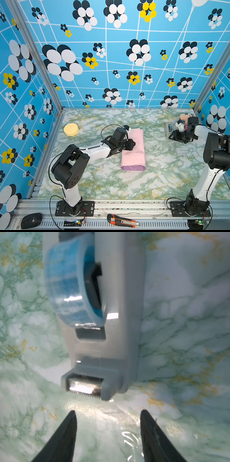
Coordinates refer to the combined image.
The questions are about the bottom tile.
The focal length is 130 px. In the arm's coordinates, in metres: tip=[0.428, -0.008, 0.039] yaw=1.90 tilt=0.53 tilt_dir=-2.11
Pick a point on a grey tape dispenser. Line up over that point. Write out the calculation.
Grey tape dispenser: pixel (120, 332)
Spot straight below the gripper: (117, 399)
Gap right in the image ~ 0.013 m
Gap up in the image ~ 0.058 m
Image right, in the arm's axes = (cos(yaw), sin(yaw)) = (cos(1.90), sin(1.90)) = (-0.323, 0.946)
Image up, in the arm's axes = (-sin(yaw), cos(yaw)) = (-0.946, -0.323)
Move = gap right * image right + gap up * image up = 0.013 * (-0.323, 0.946) + 0.058 * (-0.946, -0.323) = (-0.059, -0.006) m
Goal = tip + move = (0.428, -0.008) + (-0.059, -0.006) = (0.369, -0.014) m
Length of the move = sqrt((-0.059)**2 + (-0.006)**2) = 0.059 m
Lined up before moving (within 0.02 m)? 0.059 >= 0.02, so no
